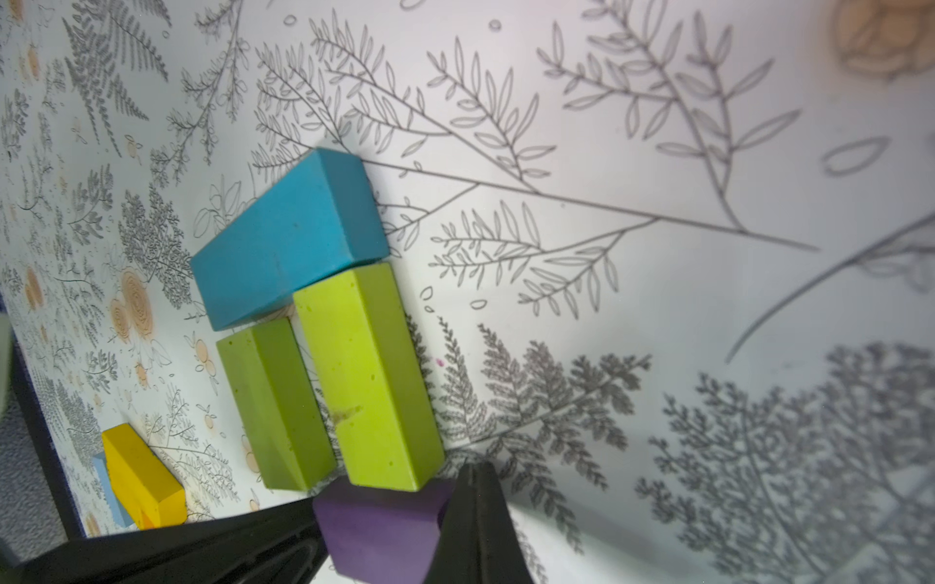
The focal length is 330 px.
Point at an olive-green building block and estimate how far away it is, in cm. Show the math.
Pixel: (348, 309)
Endpoints: (339, 274), (406, 490)
Apparent size = √((406 − 339)² + (490 − 274)²) = 226 px
True size ≈ 5.9 cm
Depth = focal length × true size ÷ apparent size = 330 × 5.9 ÷ 226 = 8.6 cm
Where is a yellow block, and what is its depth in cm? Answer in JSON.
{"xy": [147, 489], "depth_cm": 22.1}
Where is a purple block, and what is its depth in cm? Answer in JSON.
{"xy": [381, 528], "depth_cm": 10.0}
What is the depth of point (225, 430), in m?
0.18
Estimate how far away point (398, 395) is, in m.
0.09
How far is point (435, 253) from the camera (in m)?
0.09
